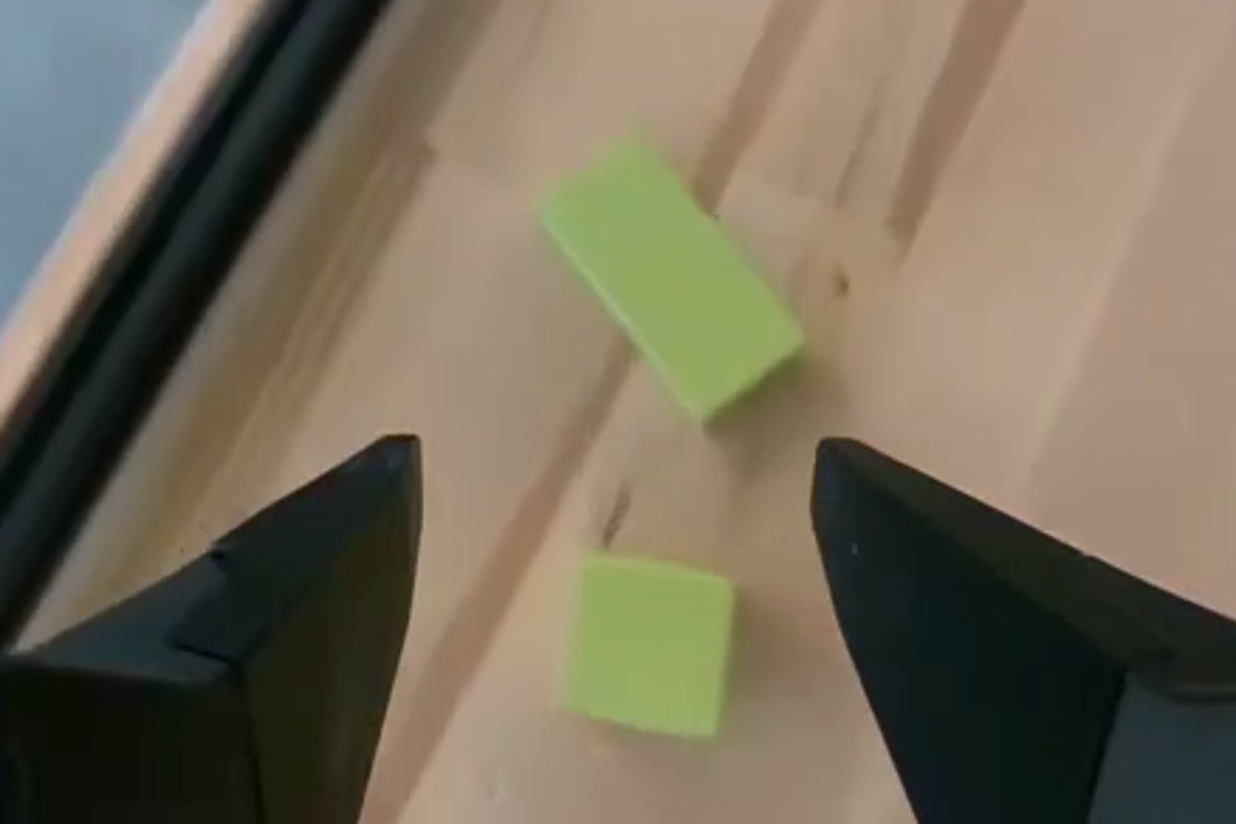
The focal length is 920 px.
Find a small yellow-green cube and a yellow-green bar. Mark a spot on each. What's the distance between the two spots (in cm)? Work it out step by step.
Small yellow-green cube: at (650, 644), depth ≈ 16.9 cm
Yellow-green bar: at (670, 317), depth ≈ 19.6 cm
Difference across the image ≈ 6.1 cm
Depth difference = 19.6 − 16.9 = 2.7 cm
Distance = √(difference across the image² + depth difference²) = √(6.1² + 2.7²) = 6.7 cm
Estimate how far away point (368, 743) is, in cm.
8.5
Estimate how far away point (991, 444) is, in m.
0.197
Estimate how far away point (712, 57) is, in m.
0.221
